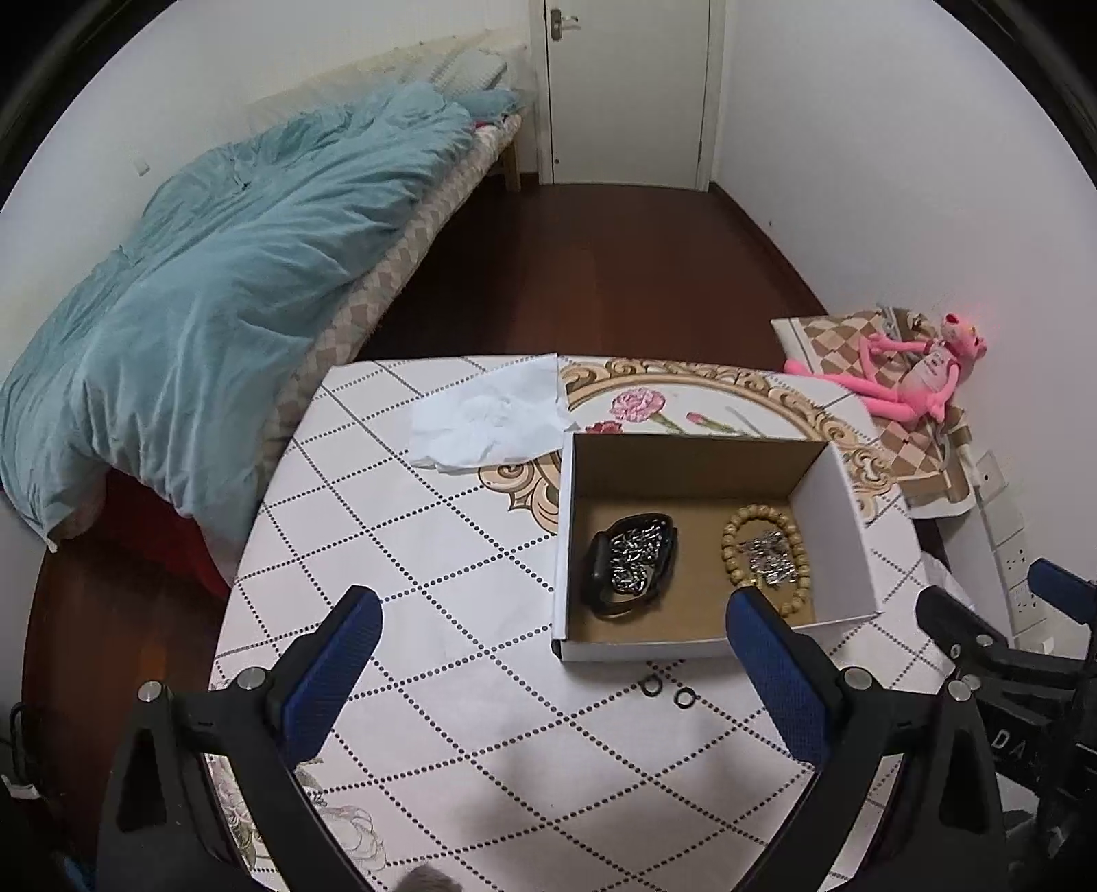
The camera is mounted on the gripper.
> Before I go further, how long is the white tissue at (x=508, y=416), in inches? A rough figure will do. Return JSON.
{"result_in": 5}
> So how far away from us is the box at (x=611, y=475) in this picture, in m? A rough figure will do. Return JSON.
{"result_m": 0.27}
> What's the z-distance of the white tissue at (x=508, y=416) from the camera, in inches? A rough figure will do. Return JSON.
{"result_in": 13}
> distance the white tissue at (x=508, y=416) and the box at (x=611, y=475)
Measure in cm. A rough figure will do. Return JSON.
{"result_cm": 10}
